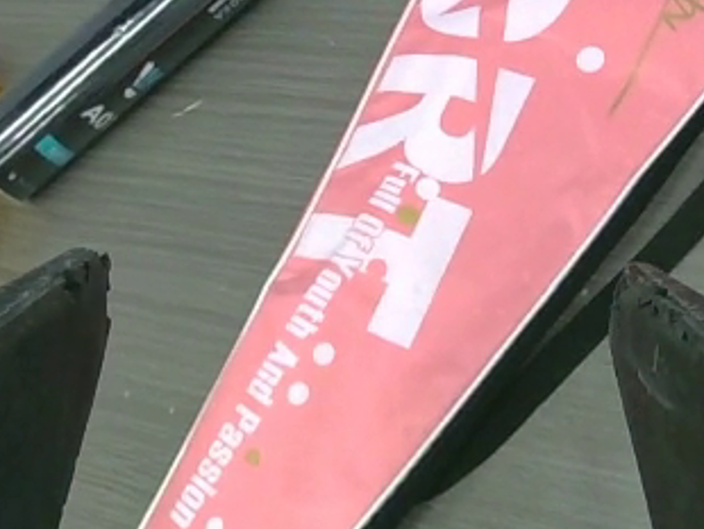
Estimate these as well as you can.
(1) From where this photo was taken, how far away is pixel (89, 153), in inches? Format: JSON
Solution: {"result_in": 25.2}
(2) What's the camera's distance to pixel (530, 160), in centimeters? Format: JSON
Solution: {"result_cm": 47.6}
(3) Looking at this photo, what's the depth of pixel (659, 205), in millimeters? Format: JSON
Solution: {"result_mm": 477}
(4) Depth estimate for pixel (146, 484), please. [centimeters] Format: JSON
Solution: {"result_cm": 52.7}
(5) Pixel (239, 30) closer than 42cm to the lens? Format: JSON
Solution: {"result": false}
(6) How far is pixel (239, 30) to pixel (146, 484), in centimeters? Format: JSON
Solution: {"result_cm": 31.5}
